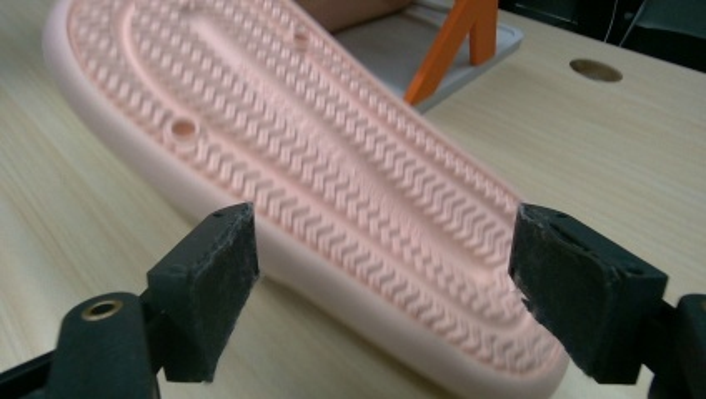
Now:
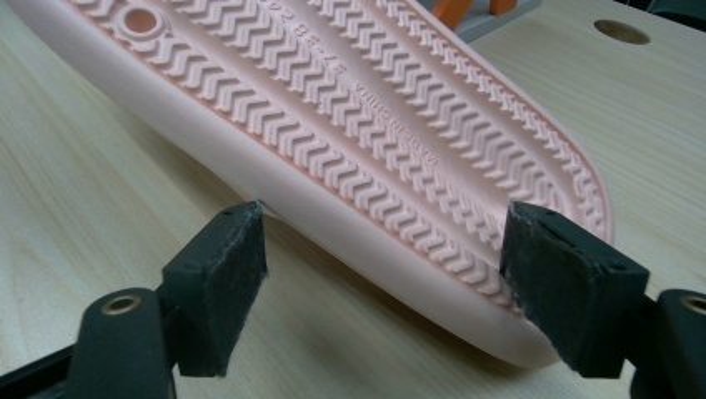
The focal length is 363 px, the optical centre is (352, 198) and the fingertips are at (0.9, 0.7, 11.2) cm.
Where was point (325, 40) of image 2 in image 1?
[328, 137]
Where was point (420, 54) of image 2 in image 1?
[406, 144]
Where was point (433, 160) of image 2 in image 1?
[419, 232]
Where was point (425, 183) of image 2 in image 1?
[414, 253]
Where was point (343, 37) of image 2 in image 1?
[343, 134]
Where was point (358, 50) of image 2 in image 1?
[355, 145]
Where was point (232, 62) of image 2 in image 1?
[255, 160]
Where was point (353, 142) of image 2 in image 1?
[353, 221]
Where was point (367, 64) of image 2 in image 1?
[363, 156]
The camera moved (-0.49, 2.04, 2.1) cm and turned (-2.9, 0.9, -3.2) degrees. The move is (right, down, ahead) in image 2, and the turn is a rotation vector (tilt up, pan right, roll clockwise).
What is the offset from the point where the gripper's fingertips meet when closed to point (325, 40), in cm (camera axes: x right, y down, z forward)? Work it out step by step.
Match in image 1: (328, 137)
Lens distortion: small
Without the rotation = (328, 137) rotated by (2.9, -0.9, 3.2) degrees = (326, 116)
Parallax in y = 116 − 40 = 76 px
Pixels from centre = 116 − 198 = -82 px
Depth = (focal length × move down − pixels from centre × move ahead) ÷ parallax = (363 × 2.04 − (-82) × 2.1) ÷ 76 = (740.52 − (-172.2)) ÷ 76 = 912.72 ÷ 76 = 12.0 cm
Right of the camera = (x − centre x) × depth ÷ focal length = (325 − 352) × 12.0 ÷ 363 = -0.9 cm
Down from the camera = (y − centre y) × depth ÷ focal length = (40 − 198) × 12.0 ÷ 363 = -5.2 cm
Offset = (right, down, depth) − fingertips = (-0.9, -5.2, 12.0) − (0.9, 0.7, 11.2) = (-1.8, -5.9, 0.8) cm
Between the fingers? no
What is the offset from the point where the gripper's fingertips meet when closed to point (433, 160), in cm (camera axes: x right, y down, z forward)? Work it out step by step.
Match in image 1: (419, 232)
Lens distortion: small
Without the rotation = (419, 232) rotated by (2.9, -0.9, 3.2) degrees = (411, 217)
Parallax in y = 217 − 160 = 57 px
Pixels from centre = 217 − 198 = 19 px
Depth = (focal length × move down − pixels from centre × move ahead) ÷ parallax = (363 × 2.04 − 19 × 2.1) ÷ 57 = (740.52 − 39.9) ÷ 57 = 700.62 ÷ 57 = 12.3 cm
Right of the camera = (x − centre x) × depth ÷ focal length = (433 − 352) × 12.3 ÷ 363 = 2.7 cm
Down from the camera = (y − centre y) × depth ÷ focal length = (160 − 198) × 12.3 ÷ 363 = -1.3 cm
Offset = (right, down, depth) − fingertips = (2.7, -1.3, 12.3) − (0.9, 0.7, 11.2) = (1.8, -2.0, 1.1) cm
Between the fingers? no
